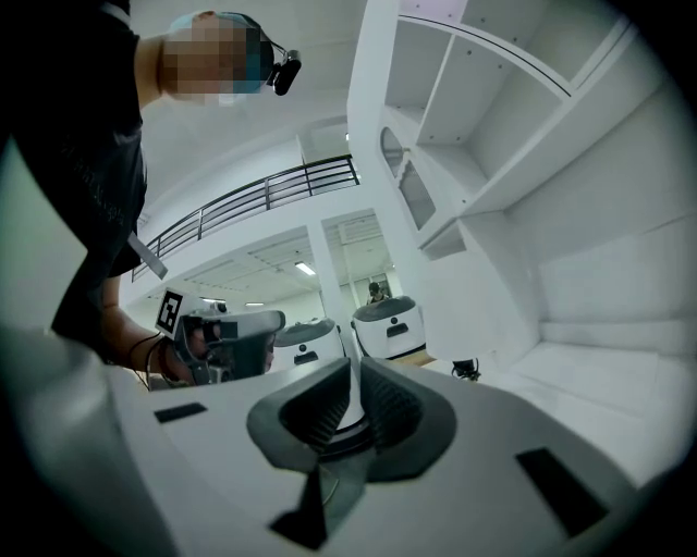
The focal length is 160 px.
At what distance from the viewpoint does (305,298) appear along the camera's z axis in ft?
18.501

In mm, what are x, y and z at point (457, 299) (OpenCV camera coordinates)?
(171, 38, 236)

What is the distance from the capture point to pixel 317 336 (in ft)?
3.630

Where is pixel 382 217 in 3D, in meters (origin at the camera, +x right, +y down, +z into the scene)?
(0.382, -0.727, 1.935)

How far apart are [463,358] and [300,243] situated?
10.448 ft

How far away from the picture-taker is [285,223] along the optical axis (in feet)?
7.200

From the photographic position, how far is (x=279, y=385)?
60 mm

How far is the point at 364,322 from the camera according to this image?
1.228 meters

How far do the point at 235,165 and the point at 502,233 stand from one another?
15.260 feet

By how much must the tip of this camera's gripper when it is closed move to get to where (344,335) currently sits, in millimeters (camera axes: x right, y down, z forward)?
(-76, 655, 1774)

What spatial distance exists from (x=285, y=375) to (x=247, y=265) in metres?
3.865

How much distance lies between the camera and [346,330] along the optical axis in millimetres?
1891

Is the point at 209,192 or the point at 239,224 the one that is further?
the point at 209,192

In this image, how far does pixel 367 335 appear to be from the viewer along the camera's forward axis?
1.197m

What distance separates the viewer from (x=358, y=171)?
238.5 centimetres

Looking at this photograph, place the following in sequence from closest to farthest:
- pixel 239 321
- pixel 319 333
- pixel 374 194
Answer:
1. pixel 239 321
2. pixel 319 333
3. pixel 374 194

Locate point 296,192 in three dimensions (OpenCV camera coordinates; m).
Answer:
(-0.923, -1.416, 2.511)

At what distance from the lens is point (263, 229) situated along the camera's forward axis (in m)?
2.204

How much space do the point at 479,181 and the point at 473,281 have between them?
0.482m

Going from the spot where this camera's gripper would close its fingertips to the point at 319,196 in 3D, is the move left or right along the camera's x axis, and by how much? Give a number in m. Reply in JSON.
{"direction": "left", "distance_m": 0.461}

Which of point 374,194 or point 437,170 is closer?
point 437,170

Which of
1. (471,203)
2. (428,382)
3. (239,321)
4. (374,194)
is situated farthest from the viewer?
(374,194)

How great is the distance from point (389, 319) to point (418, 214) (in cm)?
78.1

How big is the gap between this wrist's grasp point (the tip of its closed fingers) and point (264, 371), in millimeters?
168

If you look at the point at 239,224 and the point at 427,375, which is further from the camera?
the point at 239,224

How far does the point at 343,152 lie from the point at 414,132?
3.590 metres

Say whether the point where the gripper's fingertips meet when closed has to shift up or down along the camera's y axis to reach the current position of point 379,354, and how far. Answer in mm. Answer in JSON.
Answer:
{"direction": "down", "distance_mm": 514}
